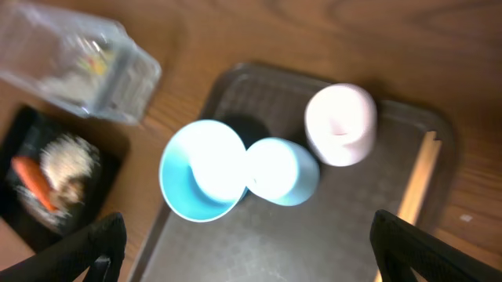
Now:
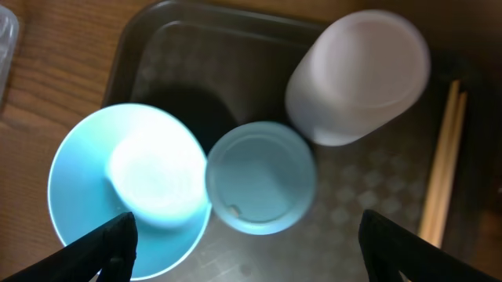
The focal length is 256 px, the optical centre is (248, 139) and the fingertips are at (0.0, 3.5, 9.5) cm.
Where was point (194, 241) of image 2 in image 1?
[232, 205]
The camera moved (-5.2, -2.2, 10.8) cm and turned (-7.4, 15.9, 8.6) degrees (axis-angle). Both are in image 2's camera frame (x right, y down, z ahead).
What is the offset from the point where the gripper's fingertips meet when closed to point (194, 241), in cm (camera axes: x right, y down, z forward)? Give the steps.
In image 1: (232, 205)
Lens distortion: small
Without the rotation = (232, 205) rotated by (7.4, -15.9, -8.6) degrees = (167, 180)
Parallax in y = 180 − 241 = -61 px
Pixels from centre = 180 − 139 = 41 px
Depth = (focal length × move down − pixels from centre × move ahead) / parallax = (256 × (-2.2) − 41 × 10.8) / (-61) = (-563.2 − 442.8) / (-61) = -1006 / (-61) = 16.5 cm
Right of the camera = (x − centre x) × depth / focal length = (194 − 248) × 16.5 / 256 = -3.5 cm
Down from the camera = (y − centre y) × depth / focal length = (241 − 139) × 16.5 / 256 = 6.6 cm
From the fingertips = (right, down, depth) − fingertips = (-3.5, 6.6, 16.5) − (0.0, 3.5, 9.5) = (-3.5, 3.1, 7.0) cm
Between the fingers? no
